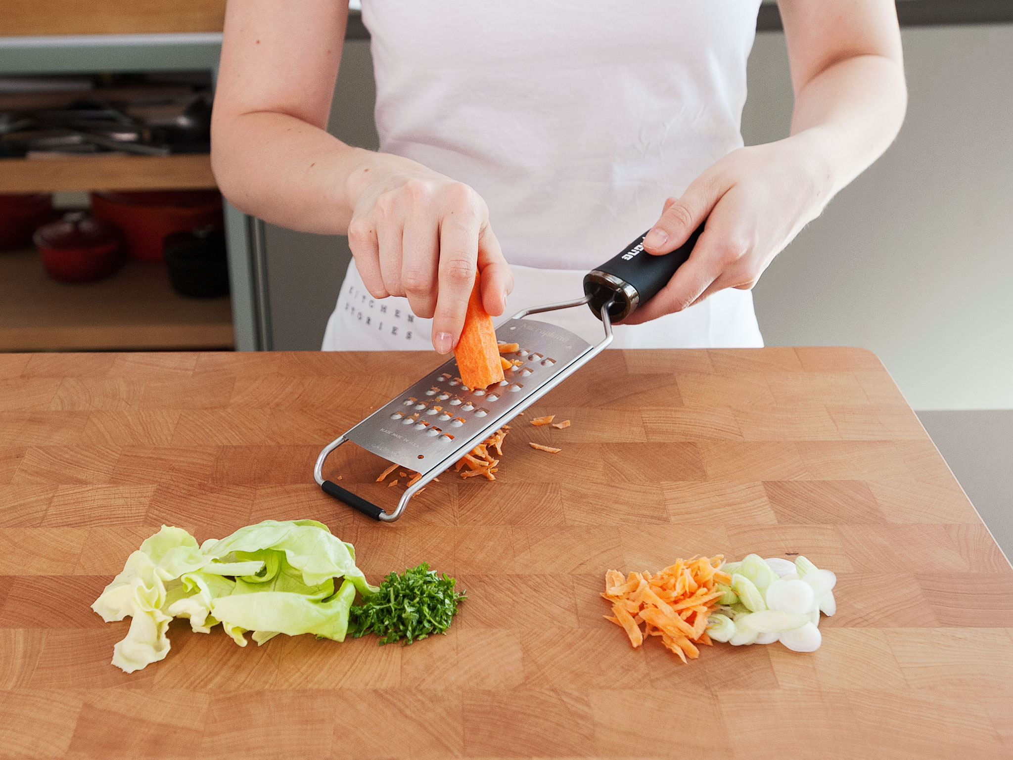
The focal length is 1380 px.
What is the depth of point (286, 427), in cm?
95.1
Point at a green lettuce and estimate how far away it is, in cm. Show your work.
Location: (232, 587)
Endpoints: (92, 607), (360, 570)
Apparent size = √((360 − 92)² + (607 − 570)²) = 271 px
Physical size ≈ 15.2 cm
Distance = focal length × physical size / apparent size = 1380 × 15.2 / 271 = 77.4 cm
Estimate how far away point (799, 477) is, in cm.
90.8
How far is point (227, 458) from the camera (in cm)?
91.7
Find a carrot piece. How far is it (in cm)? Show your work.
Location: (478, 344)
Endpoints: (475, 273), (480, 387)
Apparent size = √((480 − 475)² + (387 − 273)²) = 114 px
Physical size ≈ 7.4 cm
Distance = focal length × physical size / apparent size = 1380 × 7.4 / 114 = 89.6 cm
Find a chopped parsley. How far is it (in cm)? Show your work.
Location: (407, 606)
Endpoints: (348, 626), (462, 593)
Apparent size = √((462 − 348)² + (626 − 593)²) = 119 px
Physical size ≈ 6.7 cm
Distance = focal length × physical size / apparent size = 1380 × 6.7 / 119 = 77.7 cm
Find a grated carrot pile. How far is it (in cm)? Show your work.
Location: (667, 603)
Endpoints: (605, 616), (730, 582)
Apparent size = √((730 − 605)² + (616 − 582)²) = 130 px
Physical size ≈ 7.4 cm
Distance = focal length × physical size / apparent size = 1380 × 7.4 / 130 = 78.6 cm
